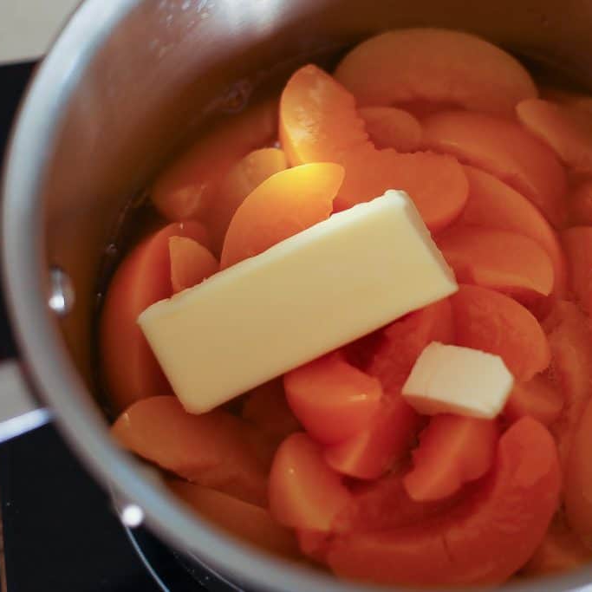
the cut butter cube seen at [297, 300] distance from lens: 39.4 cm.
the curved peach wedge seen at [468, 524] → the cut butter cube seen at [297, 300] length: 8.4 cm.
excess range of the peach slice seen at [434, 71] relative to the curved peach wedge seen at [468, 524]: 8.8 cm.
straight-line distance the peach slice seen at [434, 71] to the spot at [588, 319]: 10.7 cm.
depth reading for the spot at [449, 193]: 42.9 cm.
